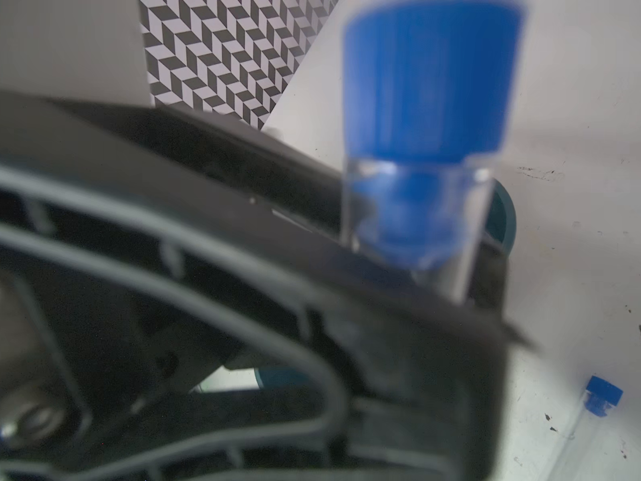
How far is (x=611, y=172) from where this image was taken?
7.90 inches

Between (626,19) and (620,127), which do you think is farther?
(626,19)

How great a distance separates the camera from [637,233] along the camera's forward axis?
177mm

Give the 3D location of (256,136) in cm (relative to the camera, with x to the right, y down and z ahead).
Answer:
(-1.8, -2.8, 8.2)

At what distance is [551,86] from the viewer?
10.11 inches

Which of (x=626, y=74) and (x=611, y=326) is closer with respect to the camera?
(x=611, y=326)

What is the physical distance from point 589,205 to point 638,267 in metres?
0.05

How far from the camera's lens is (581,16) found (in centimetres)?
26.9

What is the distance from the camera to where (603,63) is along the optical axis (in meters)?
0.24

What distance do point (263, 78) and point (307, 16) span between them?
0.15 metres

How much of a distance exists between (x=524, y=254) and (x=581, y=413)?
0.11 meters

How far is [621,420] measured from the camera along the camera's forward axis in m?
0.15

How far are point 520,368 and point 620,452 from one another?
0.06 meters

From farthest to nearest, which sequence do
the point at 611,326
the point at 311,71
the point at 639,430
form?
1. the point at 311,71
2. the point at 611,326
3. the point at 639,430

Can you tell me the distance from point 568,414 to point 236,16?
2.192 feet

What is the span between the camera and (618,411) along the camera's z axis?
0.15 metres

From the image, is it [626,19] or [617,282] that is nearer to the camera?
[617,282]

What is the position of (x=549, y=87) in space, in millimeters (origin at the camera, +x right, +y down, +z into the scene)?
(229, -143, 258)

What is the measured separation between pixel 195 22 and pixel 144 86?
0.52 m

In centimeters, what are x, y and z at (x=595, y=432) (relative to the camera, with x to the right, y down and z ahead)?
(17.4, 11.4, 15.3)

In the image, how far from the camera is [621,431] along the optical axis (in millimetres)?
147

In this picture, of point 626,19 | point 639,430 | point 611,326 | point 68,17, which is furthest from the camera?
point 626,19

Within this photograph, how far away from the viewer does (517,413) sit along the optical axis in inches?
7.02
